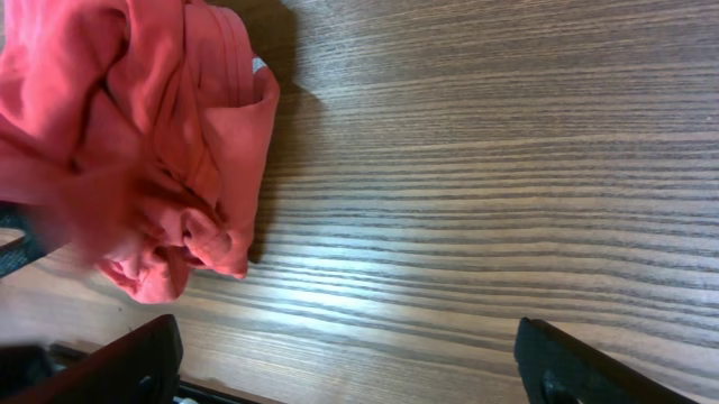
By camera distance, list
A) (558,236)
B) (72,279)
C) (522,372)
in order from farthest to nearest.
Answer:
(72,279), (558,236), (522,372)

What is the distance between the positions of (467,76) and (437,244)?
9.5 cm

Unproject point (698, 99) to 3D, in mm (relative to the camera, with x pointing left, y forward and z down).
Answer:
(-142, 150, -42)

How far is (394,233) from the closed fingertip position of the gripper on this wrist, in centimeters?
13.5

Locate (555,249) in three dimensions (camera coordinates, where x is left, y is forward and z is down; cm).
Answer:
(-10.5, 19.2, 2.6)

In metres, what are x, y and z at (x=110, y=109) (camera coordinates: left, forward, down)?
(0.120, 0.177, -0.045)

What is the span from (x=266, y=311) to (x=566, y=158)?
24.0 centimetres

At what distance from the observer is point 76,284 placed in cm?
41.0

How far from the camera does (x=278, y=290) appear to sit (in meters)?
0.28

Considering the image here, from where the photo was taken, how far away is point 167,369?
0.09 metres

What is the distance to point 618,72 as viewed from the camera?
0.517 feet

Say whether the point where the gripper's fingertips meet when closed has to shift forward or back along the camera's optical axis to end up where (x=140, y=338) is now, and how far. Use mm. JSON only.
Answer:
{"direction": "back", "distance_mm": 18}

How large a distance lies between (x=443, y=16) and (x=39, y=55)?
0.19 metres

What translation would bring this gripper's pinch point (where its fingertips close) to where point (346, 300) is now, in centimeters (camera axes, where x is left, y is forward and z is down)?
(0.6, 16.4, 3.6)

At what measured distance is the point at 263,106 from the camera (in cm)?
20.8

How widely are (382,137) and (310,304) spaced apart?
14.0cm

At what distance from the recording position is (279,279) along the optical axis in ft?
0.92

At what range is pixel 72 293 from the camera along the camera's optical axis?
42.0cm

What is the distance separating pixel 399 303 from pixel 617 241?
0.420 ft

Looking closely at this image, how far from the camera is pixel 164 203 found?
196 millimetres

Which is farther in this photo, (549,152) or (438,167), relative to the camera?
(438,167)

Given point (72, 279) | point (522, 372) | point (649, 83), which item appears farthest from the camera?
point (72, 279)

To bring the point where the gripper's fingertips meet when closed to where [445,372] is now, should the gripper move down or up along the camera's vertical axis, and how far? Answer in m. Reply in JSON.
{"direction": "down", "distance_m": 0.081}

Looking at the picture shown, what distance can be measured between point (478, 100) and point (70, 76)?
0.19m

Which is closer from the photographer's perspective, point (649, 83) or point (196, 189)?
point (649, 83)

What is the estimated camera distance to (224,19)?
0.657 ft

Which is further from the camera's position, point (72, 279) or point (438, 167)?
point (72, 279)
